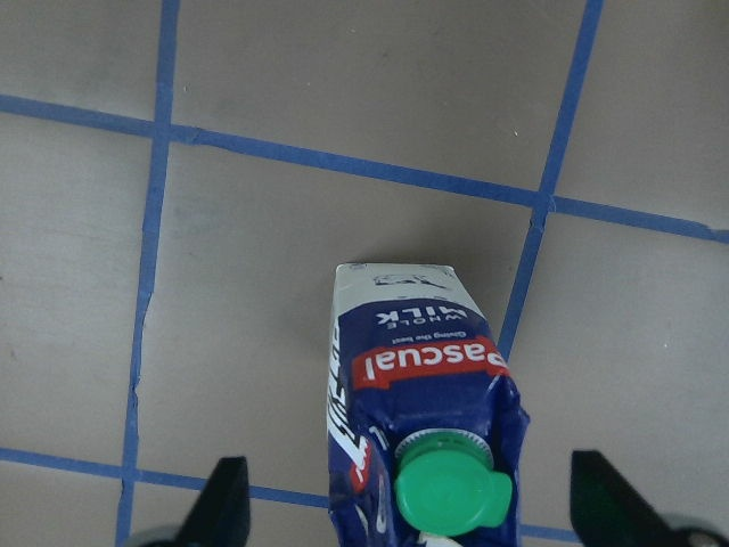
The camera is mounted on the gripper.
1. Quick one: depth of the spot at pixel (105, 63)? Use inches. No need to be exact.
12 inches
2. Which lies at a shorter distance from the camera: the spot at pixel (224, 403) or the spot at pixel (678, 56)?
the spot at pixel (678, 56)
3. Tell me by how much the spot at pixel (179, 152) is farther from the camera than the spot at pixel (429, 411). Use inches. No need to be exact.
6 inches
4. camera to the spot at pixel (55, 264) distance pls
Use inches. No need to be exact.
13 inches
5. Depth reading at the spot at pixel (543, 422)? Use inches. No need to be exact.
15 inches
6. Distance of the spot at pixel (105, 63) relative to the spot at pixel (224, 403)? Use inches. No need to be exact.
9 inches
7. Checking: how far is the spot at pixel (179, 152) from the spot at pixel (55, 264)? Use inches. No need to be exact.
4 inches
